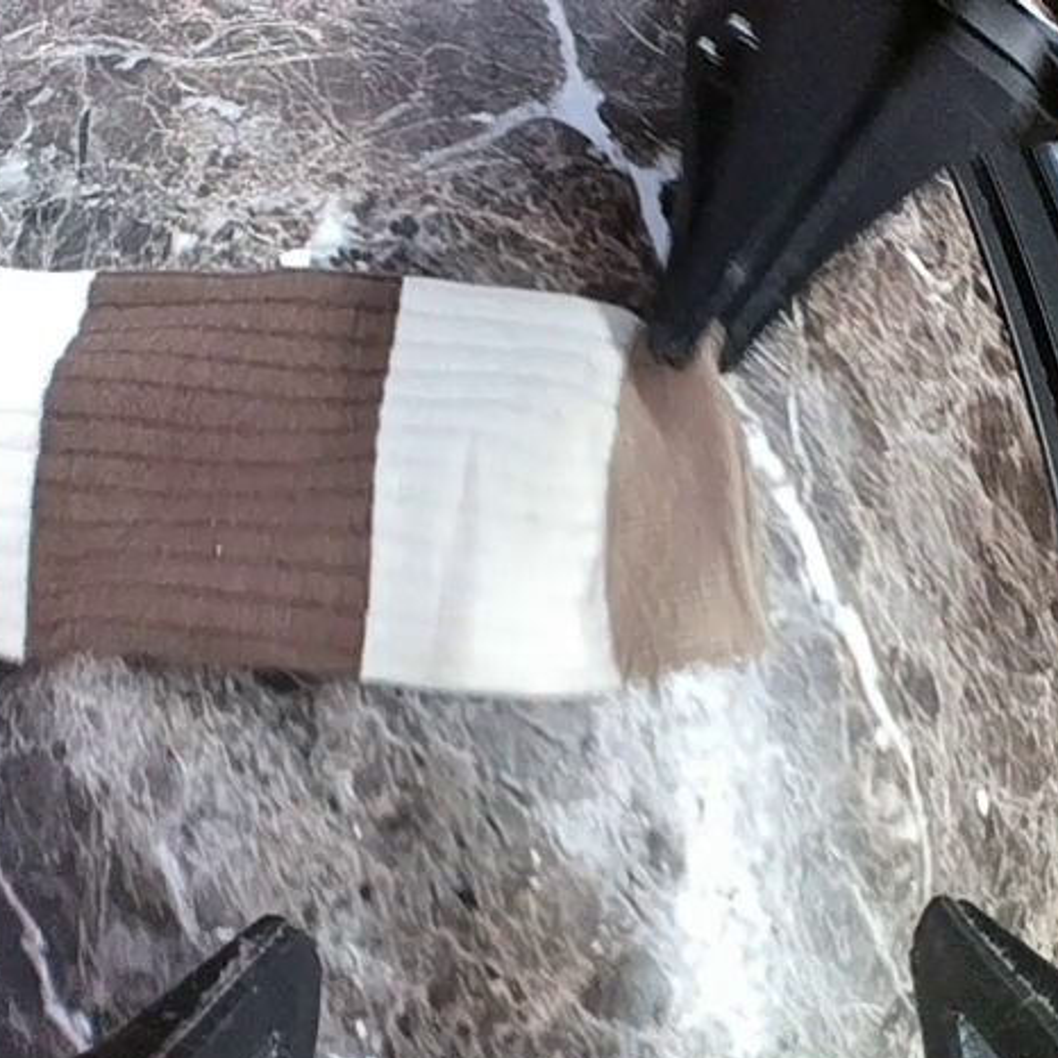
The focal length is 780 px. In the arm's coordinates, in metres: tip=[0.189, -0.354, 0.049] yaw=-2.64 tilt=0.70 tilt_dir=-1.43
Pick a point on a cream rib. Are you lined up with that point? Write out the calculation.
Cream rib: at (496, 425)
Spot straight below the gripper: (558, 904)
Offset right in the image ≈ -0.011 m
Offset up in the image ≈ 0.084 m
Image right, in the arm's axes = (cos(yaw), sin(yaw)) = (cos(-2.64), sin(-2.64)) = (-0.877, -0.481)
Image up, in the arm's axes = (-sin(yaw), cos(yaw)) = (0.481, -0.877)
Move = offset right × image right + offset up × image up = -0.011 × (-0.877, -0.481) + 0.084 × (0.481, -0.877) = (0.050, -0.068) m
Goal = tip + move = (0.189, -0.354) + (0.050, -0.068) = (0.239, -0.422) m
Length of the move = √(0.050² + (-0.068)²) = 0.084 m
Lined up (within 0.02 m)? 0.084 ≥ 0.02, so no
